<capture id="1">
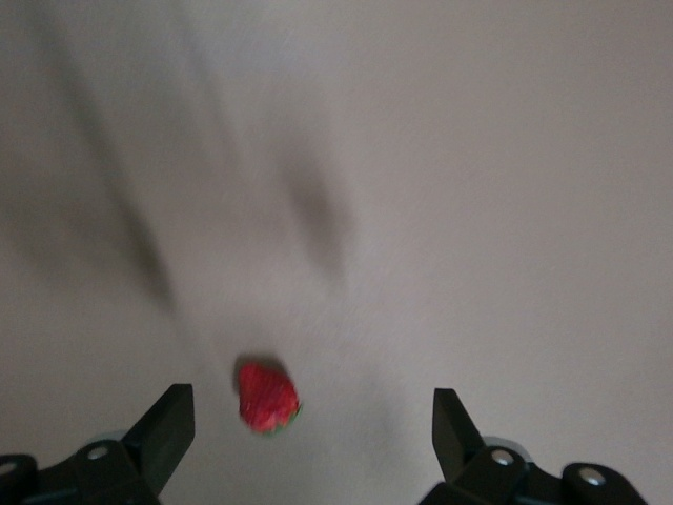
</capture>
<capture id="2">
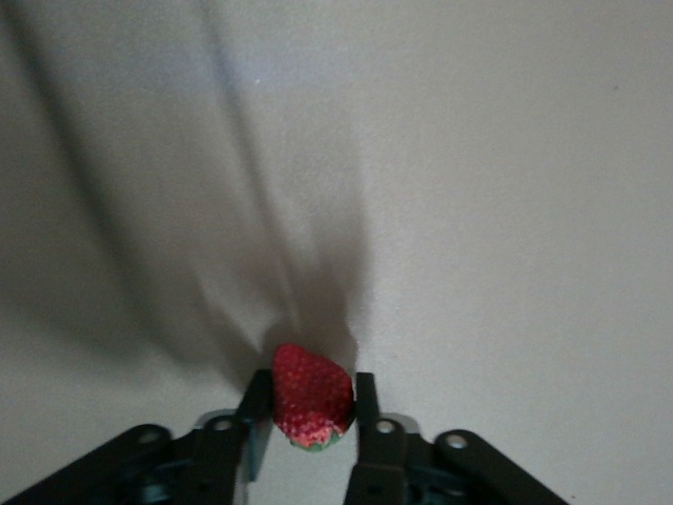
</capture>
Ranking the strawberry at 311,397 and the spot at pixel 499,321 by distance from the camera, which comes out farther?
The spot at pixel 499,321.
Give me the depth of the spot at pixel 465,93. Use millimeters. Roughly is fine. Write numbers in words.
One hundred thirty-seven millimetres.
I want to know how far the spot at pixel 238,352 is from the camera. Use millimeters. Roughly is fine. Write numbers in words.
One hundred forty-eight millimetres.
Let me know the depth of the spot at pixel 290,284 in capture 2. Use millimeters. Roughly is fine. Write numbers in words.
One hundred forty-five millimetres.
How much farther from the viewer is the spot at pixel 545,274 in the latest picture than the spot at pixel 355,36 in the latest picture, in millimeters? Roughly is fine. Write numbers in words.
Forty-seven millimetres.
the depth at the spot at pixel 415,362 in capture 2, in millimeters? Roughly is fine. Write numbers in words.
One hundred sixty-nine millimetres.
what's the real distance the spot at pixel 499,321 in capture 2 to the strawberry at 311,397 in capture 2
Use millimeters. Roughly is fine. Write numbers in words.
Eighty-six millimetres.
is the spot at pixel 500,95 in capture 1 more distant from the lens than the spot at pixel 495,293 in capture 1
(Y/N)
N.
